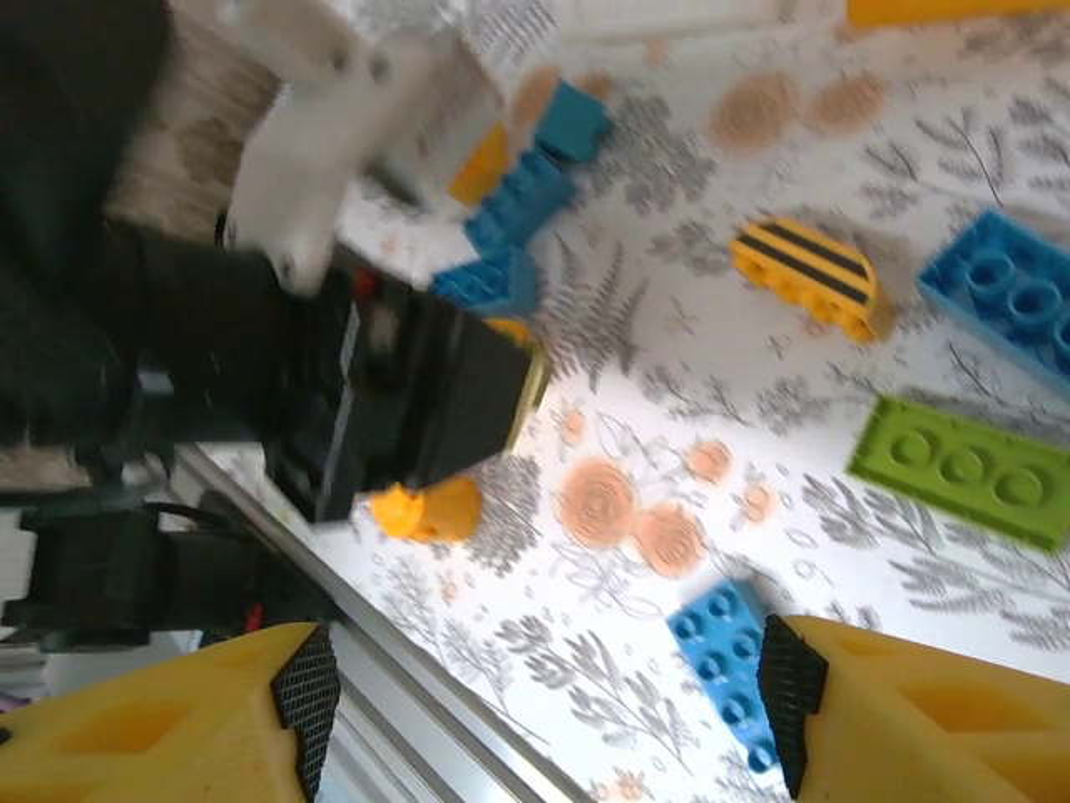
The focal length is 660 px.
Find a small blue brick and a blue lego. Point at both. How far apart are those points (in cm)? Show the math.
Small blue brick: at (532, 191), depth ≈ 35.1 cm
Blue lego: at (719, 628), depth ≈ 23.9 cm
Difference in the image plane ≈ 20.8 cm
Depth difference = 35.1 - 23.9 = 11.2 cm
Total distance = sqrt(difference in the image plane^2 + depth difference^2) = sqrt(20.8^2 + 11.2^2) = 23.6 cm
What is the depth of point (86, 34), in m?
0.080
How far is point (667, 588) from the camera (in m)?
0.275
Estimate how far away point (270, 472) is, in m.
0.184
